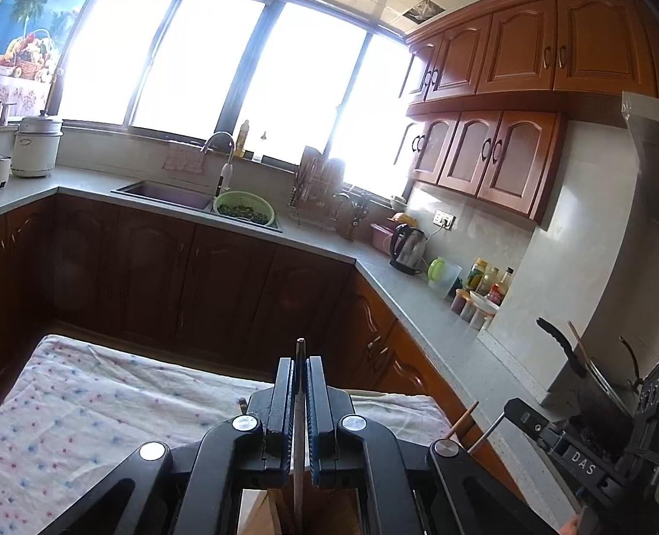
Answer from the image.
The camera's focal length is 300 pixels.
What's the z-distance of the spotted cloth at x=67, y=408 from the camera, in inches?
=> 9.8 inches
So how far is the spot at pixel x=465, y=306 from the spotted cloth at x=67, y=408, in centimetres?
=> 124.1 centimetres
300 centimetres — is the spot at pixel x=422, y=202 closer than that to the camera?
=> yes
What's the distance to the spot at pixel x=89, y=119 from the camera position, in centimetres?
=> 134.6 centimetres
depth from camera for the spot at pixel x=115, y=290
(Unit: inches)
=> 44.2 inches
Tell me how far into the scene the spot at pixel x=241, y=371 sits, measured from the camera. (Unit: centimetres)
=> 141.4 centimetres
